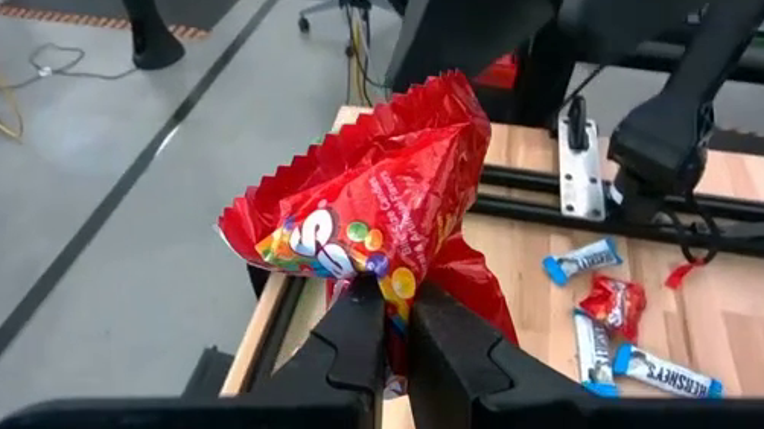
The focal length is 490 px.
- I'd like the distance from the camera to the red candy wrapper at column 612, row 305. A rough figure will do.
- 51 centimeters
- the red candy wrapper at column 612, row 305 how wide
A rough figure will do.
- 5 centimeters
